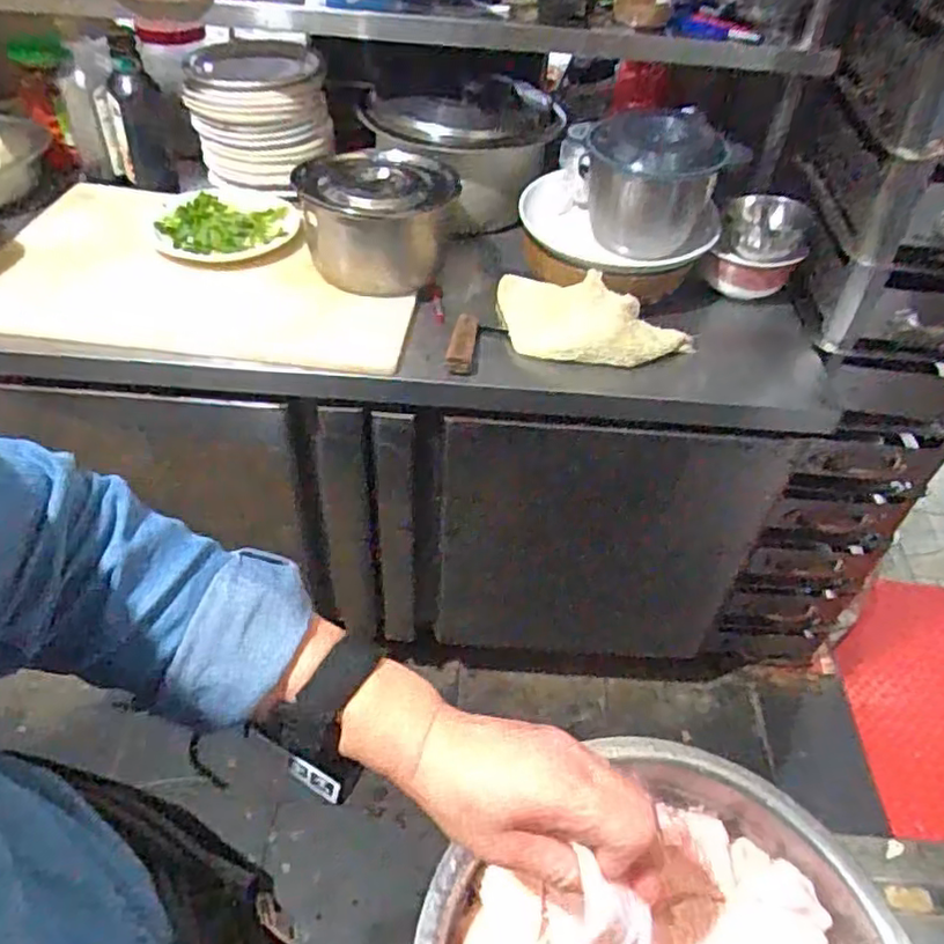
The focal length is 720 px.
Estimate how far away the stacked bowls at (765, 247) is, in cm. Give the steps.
Opposite edges: (709, 251), (809, 251)
Physical size: about 14.6 cm
Size in the image = 809 - 709 = 100 px
Depth = focal length * physical size / size in the image = 720 * 14.6 / 100 = 105.1 cm
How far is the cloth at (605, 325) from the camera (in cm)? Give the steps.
Opposite edges: (500, 320), (692, 338)
Physical size: about 25.7 cm
Size in the image = sqrt((692 - 500)^2 + (338 - 320)^2) = 193 px
Depth = focal length * physical size / size in the image = 720 * 25.7 / 193 = 95.9 cm
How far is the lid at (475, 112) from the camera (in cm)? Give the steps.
Opposite edges: (367, 122), (560, 105)
Physical size: about 30.9 cm
Size in the image = sqrt((560 - 367)^2 + (122 - 105)^2) = 194 px
Depth = focal length * physical size / size in the image = 720 * 30.9 / 194 = 114.7 cm
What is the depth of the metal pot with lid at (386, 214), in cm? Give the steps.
Opposite edges: (292, 186), (461, 186)
Physical size: about 24.1 cm
Size in the image = 461 - 292 = 169 px
Depth = focal length * physical size / size in the image = 720 * 24.1 / 169 = 102.7 cm
